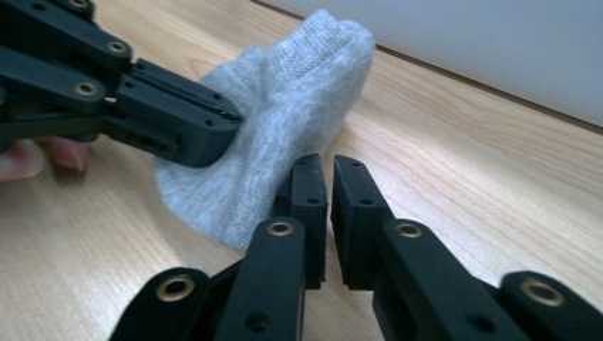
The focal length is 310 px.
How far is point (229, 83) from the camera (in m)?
0.106
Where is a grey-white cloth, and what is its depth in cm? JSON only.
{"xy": [292, 85], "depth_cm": 8.8}
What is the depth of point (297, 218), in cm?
7.3
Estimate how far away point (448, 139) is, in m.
0.136
